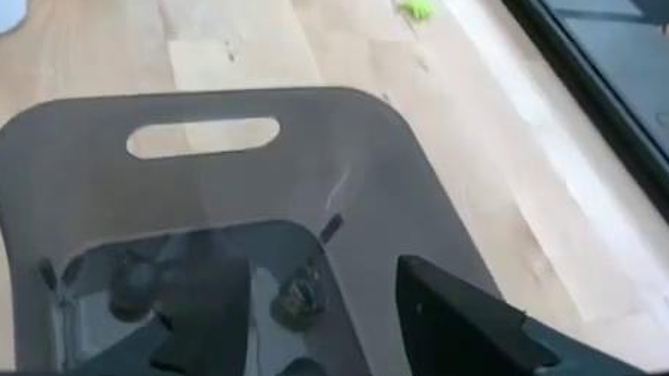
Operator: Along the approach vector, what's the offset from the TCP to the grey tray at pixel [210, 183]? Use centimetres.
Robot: Approximately 9.1 cm.
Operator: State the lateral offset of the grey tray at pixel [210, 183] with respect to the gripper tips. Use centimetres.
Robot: Probably 3.7 cm to the left.
